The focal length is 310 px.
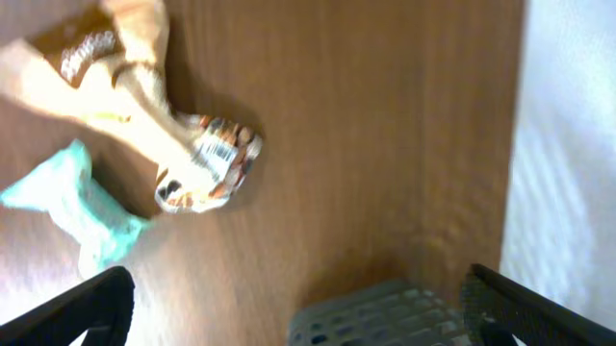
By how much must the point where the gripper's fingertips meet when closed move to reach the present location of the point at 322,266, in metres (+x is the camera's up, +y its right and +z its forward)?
(-0.093, 0.020, 0.332)

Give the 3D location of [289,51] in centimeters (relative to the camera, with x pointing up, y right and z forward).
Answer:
(13.4, -2.1, 34.0)

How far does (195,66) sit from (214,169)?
0.356 feet

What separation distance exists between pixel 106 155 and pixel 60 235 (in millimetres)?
104

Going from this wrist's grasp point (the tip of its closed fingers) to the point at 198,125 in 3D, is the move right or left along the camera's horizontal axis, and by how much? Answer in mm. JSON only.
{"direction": "left", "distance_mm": 108}

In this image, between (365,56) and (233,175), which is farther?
(365,56)

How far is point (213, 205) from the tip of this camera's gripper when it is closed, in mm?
255

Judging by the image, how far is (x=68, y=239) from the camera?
1.097 ft

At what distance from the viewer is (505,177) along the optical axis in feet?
1.53

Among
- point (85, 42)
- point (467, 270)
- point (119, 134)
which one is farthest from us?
point (467, 270)

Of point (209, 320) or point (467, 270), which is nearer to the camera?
point (209, 320)

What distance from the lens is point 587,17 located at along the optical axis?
0.33 metres

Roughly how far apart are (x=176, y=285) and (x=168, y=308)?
33 mm

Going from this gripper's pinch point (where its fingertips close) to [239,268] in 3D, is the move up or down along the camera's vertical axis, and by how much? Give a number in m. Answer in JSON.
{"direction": "down", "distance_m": 0.086}

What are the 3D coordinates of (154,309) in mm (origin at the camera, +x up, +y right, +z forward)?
(-167, -190, 381)

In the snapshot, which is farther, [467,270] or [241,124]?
[467,270]

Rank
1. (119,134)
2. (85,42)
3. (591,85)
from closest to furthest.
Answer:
(85,42), (119,134), (591,85)

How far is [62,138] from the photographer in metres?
0.31

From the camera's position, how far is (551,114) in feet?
1.29

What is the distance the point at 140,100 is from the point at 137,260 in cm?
19.1

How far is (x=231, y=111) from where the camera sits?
1.120 ft

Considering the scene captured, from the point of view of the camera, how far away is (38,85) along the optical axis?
0.27m

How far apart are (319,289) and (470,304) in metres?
0.37

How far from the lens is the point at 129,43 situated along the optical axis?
270 mm

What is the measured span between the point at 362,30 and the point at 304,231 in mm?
252

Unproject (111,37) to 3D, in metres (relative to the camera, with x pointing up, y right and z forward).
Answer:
(0.117, -0.169, 0.265)

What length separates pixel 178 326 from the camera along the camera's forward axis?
1.298 ft
